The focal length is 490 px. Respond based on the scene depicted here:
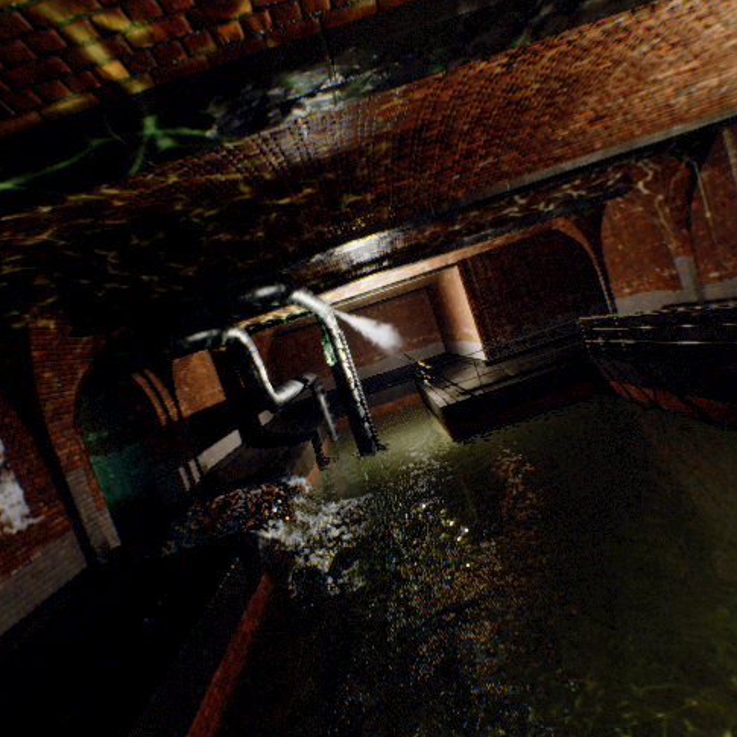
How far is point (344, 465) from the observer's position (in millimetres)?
22540

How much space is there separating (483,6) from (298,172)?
3.14 meters

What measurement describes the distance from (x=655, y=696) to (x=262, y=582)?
7.62 metres

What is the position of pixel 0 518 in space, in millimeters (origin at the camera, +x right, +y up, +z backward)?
(-5016, -2066, -6829)

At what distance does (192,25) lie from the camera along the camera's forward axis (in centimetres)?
242

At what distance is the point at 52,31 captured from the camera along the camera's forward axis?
226cm

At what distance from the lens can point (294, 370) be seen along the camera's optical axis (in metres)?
27.8

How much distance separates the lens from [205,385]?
15910mm

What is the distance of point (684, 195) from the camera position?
12.1 metres

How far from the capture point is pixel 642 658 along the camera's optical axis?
9.82m

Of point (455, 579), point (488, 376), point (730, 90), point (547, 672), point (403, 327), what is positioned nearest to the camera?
point (730, 90)

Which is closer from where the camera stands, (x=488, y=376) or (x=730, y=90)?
(x=730, y=90)

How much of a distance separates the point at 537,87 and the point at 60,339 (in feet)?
24.5

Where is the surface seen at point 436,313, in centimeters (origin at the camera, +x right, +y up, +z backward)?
(376, 293, -2617)

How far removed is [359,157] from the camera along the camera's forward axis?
557cm

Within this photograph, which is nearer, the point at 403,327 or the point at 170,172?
the point at 170,172

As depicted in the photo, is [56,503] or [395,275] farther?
[395,275]

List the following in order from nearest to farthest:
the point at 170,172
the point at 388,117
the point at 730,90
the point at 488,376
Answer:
the point at 170,172 < the point at 388,117 < the point at 730,90 < the point at 488,376

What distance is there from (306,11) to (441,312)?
73.1 ft

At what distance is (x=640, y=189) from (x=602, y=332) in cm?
614

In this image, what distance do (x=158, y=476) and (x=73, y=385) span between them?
461 centimetres

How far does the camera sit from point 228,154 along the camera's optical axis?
167 inches

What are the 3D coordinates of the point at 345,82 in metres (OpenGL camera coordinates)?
(-0.13, 1.72, -2.97)
